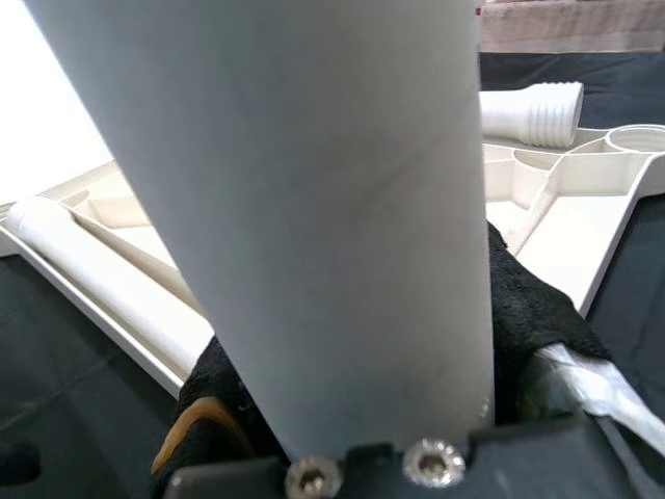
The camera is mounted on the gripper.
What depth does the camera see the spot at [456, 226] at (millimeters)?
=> Depth: 60 mm.
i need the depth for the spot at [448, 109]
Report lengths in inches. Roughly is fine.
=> Roughly 2 in from the viewpoint.
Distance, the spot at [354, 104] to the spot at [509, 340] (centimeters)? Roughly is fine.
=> I'd say 4 cm.
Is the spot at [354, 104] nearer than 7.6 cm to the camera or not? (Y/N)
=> Y
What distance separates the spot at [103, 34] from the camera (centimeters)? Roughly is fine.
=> 4 cm from the camera.
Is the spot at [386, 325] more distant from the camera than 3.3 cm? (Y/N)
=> Y
